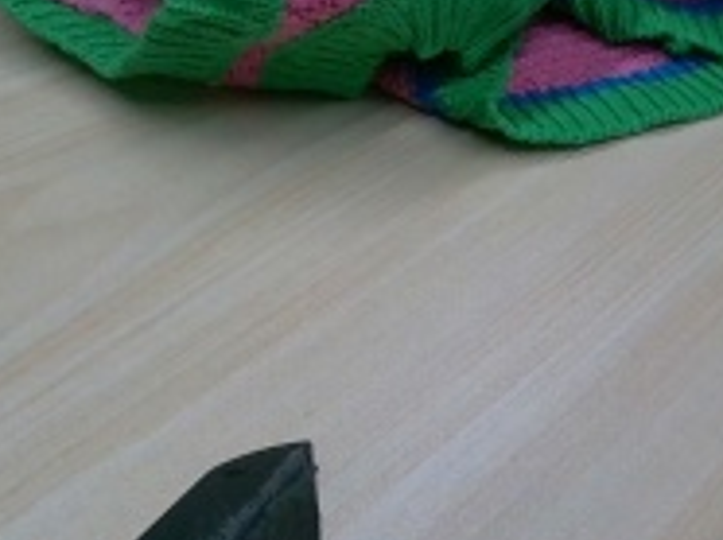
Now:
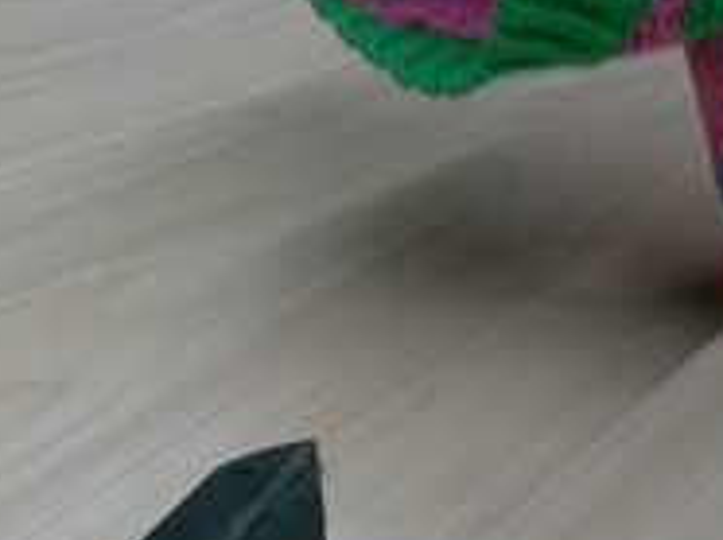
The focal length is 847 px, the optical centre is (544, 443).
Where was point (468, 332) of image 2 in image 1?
[412, 238]
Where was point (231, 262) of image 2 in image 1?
[149, 168]
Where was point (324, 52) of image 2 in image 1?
out of view
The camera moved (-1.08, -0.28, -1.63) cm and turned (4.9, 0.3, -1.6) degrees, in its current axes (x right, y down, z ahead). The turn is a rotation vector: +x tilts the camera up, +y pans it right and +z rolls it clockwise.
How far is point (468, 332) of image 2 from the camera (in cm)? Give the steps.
In image 1: (412, 238)
Lens distortion: small
Without the rotation = (412, 238) rotated by (-4.9, -0.3, 1.6) degrees = (414, 310)
Parallax in x = 414 - 468 = -54 px
Pixels from centre = 414 - 544 = -130 px
Depth = (focal length * move right - pixels from centre * move ahead) / parallax = (847 * (-1.08) - (-130) * (-1.63)) / (-54) = (-914.76 - 211.9) / (-54) = -1126.66 / (-54) = 20.9 cm
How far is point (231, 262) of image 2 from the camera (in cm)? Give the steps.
In image 1: (149, 168)
Lens distortion: small
Without the rotation = (149, 168) rotated by (-4.9, -0.3, 1.6) degrees = (160, 235)
Parallax in x = 160 - 231 = -71 px
Pixels from centre = 160 - 544 = -384 px
Depth = (focal length * move right - pixels from centre * move ahead) / parallax = (847 * (-1.08) - (-384) * (-1.63)) / (-71) = (-914.76 - 625.92) / (-71) = -1540.68 / (-71) = 21.7 cm
